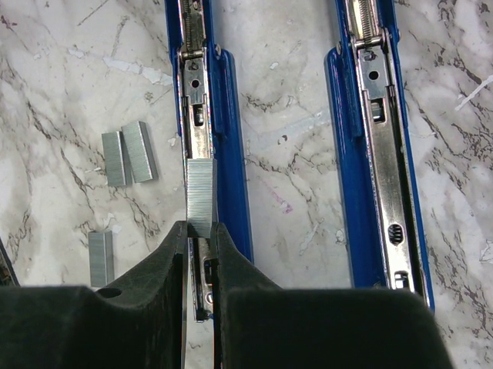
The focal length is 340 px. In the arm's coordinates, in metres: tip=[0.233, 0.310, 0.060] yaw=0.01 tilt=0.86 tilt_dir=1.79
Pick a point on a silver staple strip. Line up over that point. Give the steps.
Silver staple strip: at (135, 131)
Spot straight below the gripper: (225, 215)
Error right in the picture: about -0.051 m
Error up in the picture: about 0.051 m
Picture right, in the arm's axes = (cos(yaw), sin(yaw)) = (cos(0.01), sin(0.01)) = (1.000, 0.010)
Picture up, in the arm's axes = (-sin(yaw), cos(yaw)) = (-0.010, 1.000)
Move = error right * picture right + error up * picture up = -0.051 * (1.000, 0.010) + 0.051 * (-0.010, 1.000) = (-0.052, 0.050) m
Target = tip + move = (0.233, 0.310) + (-0.052, 0.050) = (0.181, 0.360) m
Length of the move = sqrt((-0.052)^2 + 0.050^2) = 0.072 m
Already lined up (within 0.02 m)? 0.072 >= 0.02, so no
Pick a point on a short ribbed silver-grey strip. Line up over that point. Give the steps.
Short ribbed silver-grey strip: at (200, 167)
Spot straight below the gripper: (225, 215)
Error right in the picture: about -0.001 m
Error up in the picture: about 0.027 m
Picture right, in the arm's axes = (cos(yaw), sin(yaw)) = (cos(0.01), sin(0.01)) = (1.000, 0.010)
Picture up, in the arm's axes = (-sin(yaw), cos(yaw)) = (-0.010, 1.000)
Move = error right * picture right + error up * picture up = -0.001 * (1.000, 0.010) + 0.027 * (-0.010, 1.000) = (-0.001, 0.027) m
Target = tip + move = (0.233, 0.310) + (-0.001, 0.027) = (0.232, 0.337) m
Length of the move = sqrt((-0.001)^2 + 0.027^2) = 0.027 m
Already lined up (within 0.02 m)? 0.027 >= 0.02, so no
